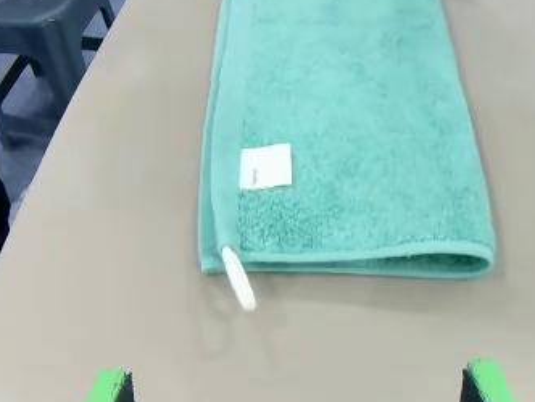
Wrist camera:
Which is narrower when measured in real life, the small white label near 265,168 or the mint green towel near 334,55?

the small white label

In the image, to move the mint green towel near 334,55 to the small white label near 265,168, is the direction down or up?

down

Which way along the image's horizontal axis does the grey stool near 36,12 need to go to meet the mint green towel near 334,55? Reply with left or right.

right

quick one: does the small white label near 265,168 move right or left to get to the grey stool near 36,12?

left

which direction in depth does the mint green towel near 334,55 travel to get to the grey stool near 36,12: farther from the camera or closer to it?

farther

In camera depth, does carrying the small white label near 265,168 to the grey stool near 36,12 take it farther from the lens or closer to the lens?

farther

